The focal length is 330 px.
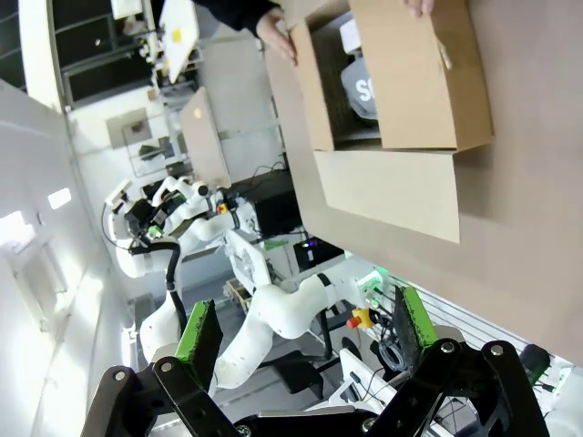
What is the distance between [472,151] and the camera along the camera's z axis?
44.1 centimetres

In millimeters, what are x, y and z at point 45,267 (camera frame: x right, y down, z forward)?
(-2431, 403, 2610)

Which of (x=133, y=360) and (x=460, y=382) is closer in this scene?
(x=460, y=382)

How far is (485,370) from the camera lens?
8.6cm

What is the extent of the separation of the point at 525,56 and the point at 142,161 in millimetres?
5805

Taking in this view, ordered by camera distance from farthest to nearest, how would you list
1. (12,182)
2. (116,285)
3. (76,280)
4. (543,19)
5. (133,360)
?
(116,285) > (133,360) > (76,280) > (12,182) > (543,19)

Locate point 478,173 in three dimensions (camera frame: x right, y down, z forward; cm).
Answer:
(28.2, -8.0, 44.4)

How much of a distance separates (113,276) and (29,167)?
9.996 ft

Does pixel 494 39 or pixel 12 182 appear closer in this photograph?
pixel 494 39

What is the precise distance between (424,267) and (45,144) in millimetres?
4720

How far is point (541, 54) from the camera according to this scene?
0.912 feet

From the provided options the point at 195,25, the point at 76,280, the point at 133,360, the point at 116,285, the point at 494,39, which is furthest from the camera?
the point at 116,285

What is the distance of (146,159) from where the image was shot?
5.277 meters

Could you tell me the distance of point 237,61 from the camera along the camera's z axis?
127.52 inches

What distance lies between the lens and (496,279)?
0.472 m

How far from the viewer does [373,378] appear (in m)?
1.057

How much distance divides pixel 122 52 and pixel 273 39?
5.670 meters

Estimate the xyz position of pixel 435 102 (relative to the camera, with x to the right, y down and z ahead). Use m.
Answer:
(0.172, -0.148, 0.353)

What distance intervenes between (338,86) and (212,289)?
493.1cm

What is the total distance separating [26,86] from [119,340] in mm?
4422

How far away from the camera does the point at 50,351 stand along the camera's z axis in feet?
6.854

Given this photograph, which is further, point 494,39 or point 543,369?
point 543,369

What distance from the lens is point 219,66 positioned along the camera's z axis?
12.541ft
